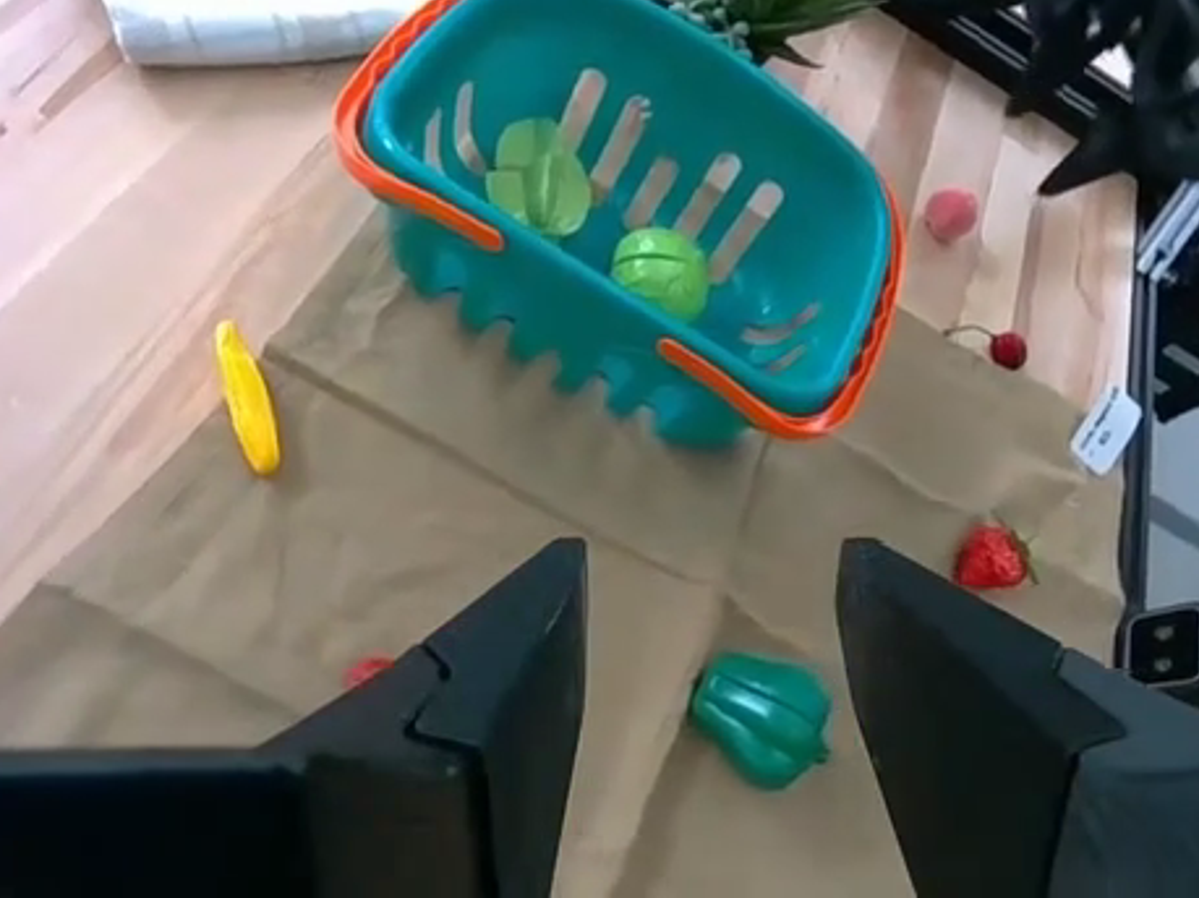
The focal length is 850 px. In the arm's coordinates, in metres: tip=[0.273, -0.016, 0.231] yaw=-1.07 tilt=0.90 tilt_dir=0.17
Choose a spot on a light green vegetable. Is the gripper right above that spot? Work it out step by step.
Light green vegetable: pixel (536, 184)
Spot straight below the gripper: (437, 775)
Error right in the image ≈ 0.011 m
Error up in the image ≈ 0.253 m
Image right, in the arm's axes = (cos(yaw), sin(yaw)) = (cos(-1.07), sin(-1.07)) = (0.480, -0.877)
Image up, in the arm's axes = (-sin(yaw), cos(yaw)) = (0.877, 0.480)
Move = error right * image right + error up * image up = 0.011 * (0.480, -0.877) + 0.253 * (0.877, 0.480) = (0.227, 0.112) m
Goal = tip + move = (0.273, -0.016) + (0.227, 0.112) = (0.500, 0.096) m
Length of the move = sqrt(0.227^2 + 0.112^2) = 0.253 m
Lined up (within 0.02 m)? 0.253 >= 0.02, so no
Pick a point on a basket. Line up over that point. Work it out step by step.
Basket: pixel (717, 163)
Spot straight below the gripper: (437, 775)
Error right in the image ≈ 0.100 m
Error up in the image ≈ 0.289 m
Image right, in the arm's axes = (cos(yaw), sin(yaw)) = (cos(-1.07), sin(-1.07)) = (0.480, -0.877)
Image up, in the arm's axes = (-sin(yaw), cos(yaw)) = (0.877, 0.480)
Move = error right * image right + error up * image up = 0.100 * (0.480, -0.877) + 0.289 * (0.877, 0.480) = (0.301, 0.051) m
Goal = tip + move = (0.273, -0.016) + (0.301, 0.051) = (0.574, 0.035) m
Length of the move = sqrt(0.301^2 + 0.051^2) = 0.305 m
Already lined up (within 0.02 m)? 0.305 >= 0.02, so no
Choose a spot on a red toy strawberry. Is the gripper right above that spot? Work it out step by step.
Red toy strawberry: pixel (991, 567)
Spot straight below the gripper: (437, 775)
Error right in the image ≈ 0.261 m
Error up in the image ≈ 0.104 m
Image right, in the arm's axes = (cos(yaw), sin(yaw)) = (cos(-1.07), sin(-1.07)) = (0.480, -0.877)
Image up, in the arm's axes = (-sin(yaw), cos(yaw)) = (0.877, 0.480)
Move = error right * image right + error up * image up = 0.261 * (0.480, -0.877) + 0.104 * (0.877, 0.480) = (0.216, -0.179) m
Goal = tip + move = (0.273, -0.016) + (0.216, -0.179) = (0.489, -0.195) m
Length of the move = sqrt(0.216^2 + (-0.179)^2) = 0.281 m
Lined up (within 0.02 m)? 0.281 >= 0.02, so no
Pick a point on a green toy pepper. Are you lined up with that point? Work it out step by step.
Green toy pepper: pixel (758, 698)
Spot straight below the gripper: (437, 775)
Error right in the image ≈ 0.119 m
Error up in the image ≈ 0.030 m
Image right, in the arm's axes = (cos(yaw), sin(yaw)) = (cos(-1.07), sin(-1.07)) = (0.480, -0.877)
Image up, in the arm's axes = (-sin(yaw), cos(yaw)) = (0.877, 0.480)
Move = error right * image right + error up * image up = 0.119 * (0.480, -0.877) + 0.030 * (0.877, 0.480) = (0.083, -0.090) m
Goal = tip + move = (0.273, -0.016) + (0.083, -0.090) = (0.356, -0.106) m
Length of the move = sqrt(0.083^2 + (-0.090)^2) = 0.122 m
Lined up (within 0.02 m)? 0.122 >= 0.02, so no
